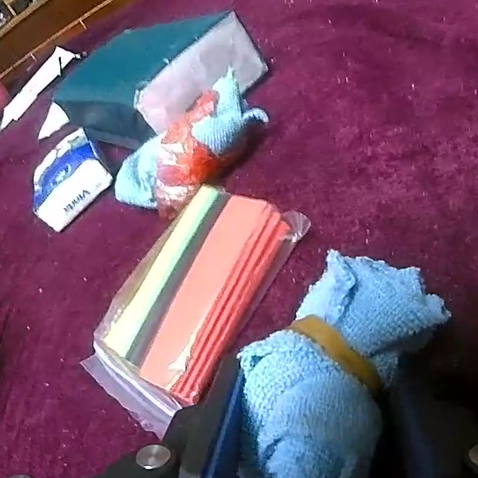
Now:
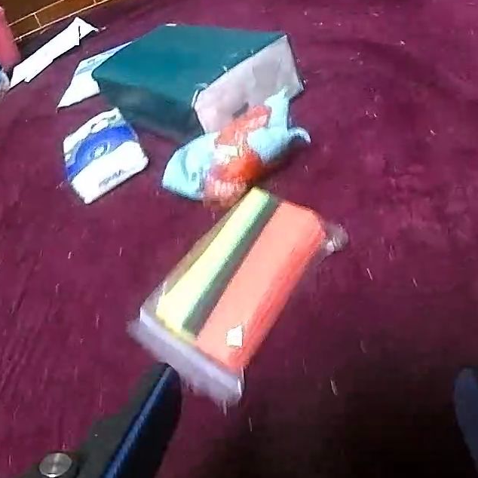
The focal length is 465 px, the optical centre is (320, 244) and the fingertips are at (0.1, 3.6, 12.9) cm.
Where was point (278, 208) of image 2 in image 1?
[227, 204]
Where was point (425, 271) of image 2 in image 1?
[410, 251]
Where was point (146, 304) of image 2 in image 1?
[96, 335]
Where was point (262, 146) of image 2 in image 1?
[211, 136]
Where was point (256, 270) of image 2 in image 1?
[202, 280]
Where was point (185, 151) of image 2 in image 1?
[135, 159]
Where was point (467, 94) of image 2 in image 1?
[450, 37]
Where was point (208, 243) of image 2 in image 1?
[155, 257]
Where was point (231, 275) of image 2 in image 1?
[175, 291]
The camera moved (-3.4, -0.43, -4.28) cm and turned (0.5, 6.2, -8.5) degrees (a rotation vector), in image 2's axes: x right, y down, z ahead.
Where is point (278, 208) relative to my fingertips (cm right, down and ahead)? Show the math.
In image 1: (227, 204)
Lens distortion: small
Without the rotation = (227, 204) rotated by (-0.5, -6.2, 8.5) degrees = (181, 190)
Disparity in x = 181 - 278 = -97 px
Pixels from centre = 181 - 320 = -139 px
Depth = (focal length × move right - pixels from centre × move ahead) / disparity = (465 × (-3.4) - (-139) × (-4.28)) / (-97) = (-1581 - 594.92) / (-97) = -2175.92 / (-97) = 22.4 cm
Right of the camera = (x - centre x) × depth / focal length = (278 - 320) × 22.4 / 465 = -2.0 cm
Down from the camera = (y - centre y) × depth / focal length = (208 - 244) × 22.4 / 465 = -1.7 cm
Offset = (right, down, depth) - fingertips = (-2.0, -1.7, 22.4) - (0.1, 3.6, 12.9) = (-2.1, -5.3, 9.5) cm
Between the fingers? no
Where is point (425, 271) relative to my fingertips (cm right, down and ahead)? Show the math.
In image 1: (410, 251)
Lens distortion: small
Without the rotation = (410, 251) rotated by (-0.5, -6.2, 8.5) degrees = (357, 264)
Disparity in x = 357 - 425 = -68 px
Pixels from centre = 357 - 320 = 37 px
Depth = (focal length × move right - pixels from centre × move ahead) / disparity = (465 × (-3.4) - 37 × (-4.28)) / (-68) = (-1581 - (-158.36)) / (-68) = -1422.64 / (-68) = 20.9 cm
Right of the camera = (x - centre x) × depth / focal length = (425 - 320) × 20.9 / 465 = 4.7 cm
Down from the camera = (y - centre y) × depth / focal length = (271 - 244) × 20.9 / 465 = 1.2 cm
Offset = (right, down, depth) - fingertips = (4.7, 1.2, 20.9) - (0.1, 3.6, 12.9) = (4.6, -2.4, 8.0) cm
Between the fingers? no
